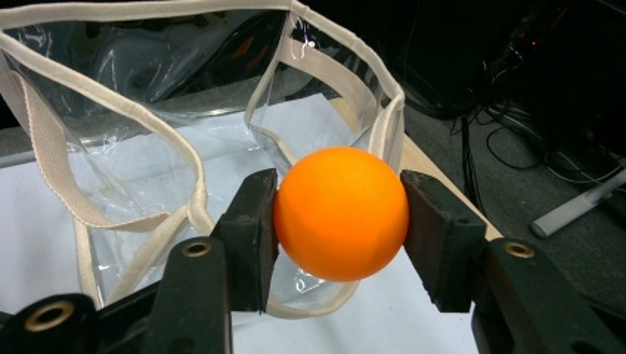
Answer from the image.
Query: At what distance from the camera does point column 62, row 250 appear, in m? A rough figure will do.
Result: Its depth is about 0.31 meters.
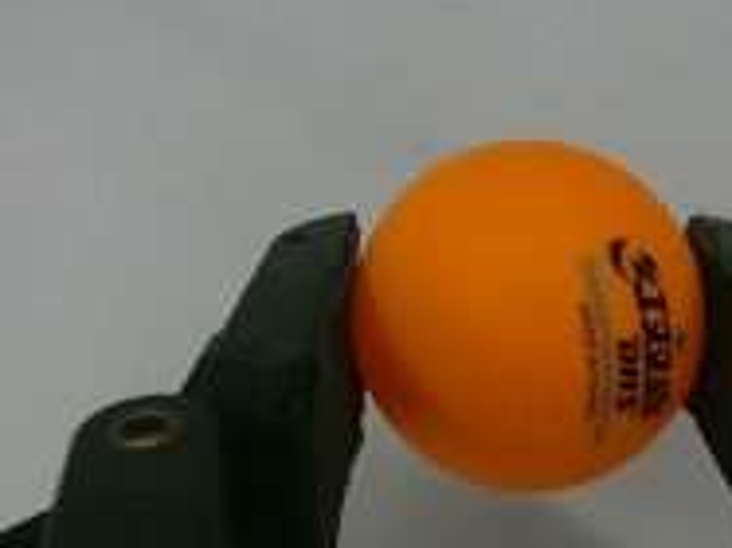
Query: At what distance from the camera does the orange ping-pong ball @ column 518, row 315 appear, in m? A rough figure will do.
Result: Its depth is about 0.07 meters.
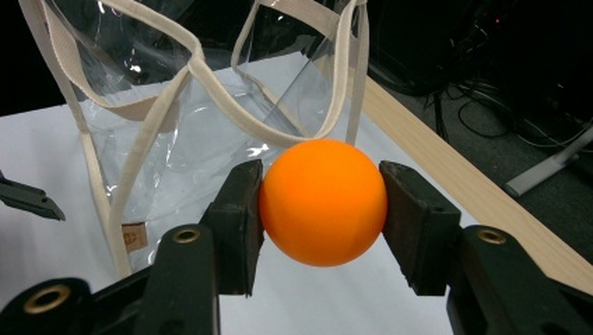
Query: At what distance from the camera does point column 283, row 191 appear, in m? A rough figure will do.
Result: Its depth is about 0.08 meters.
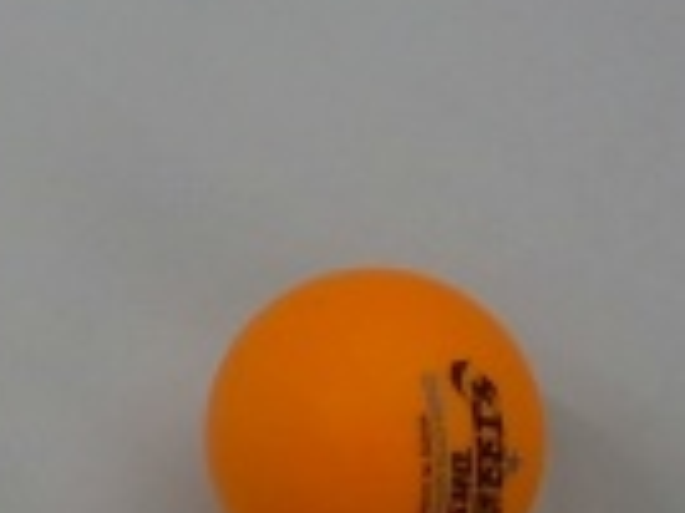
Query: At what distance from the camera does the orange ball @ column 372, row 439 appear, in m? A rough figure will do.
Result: Its depth is about 0.11 meters.
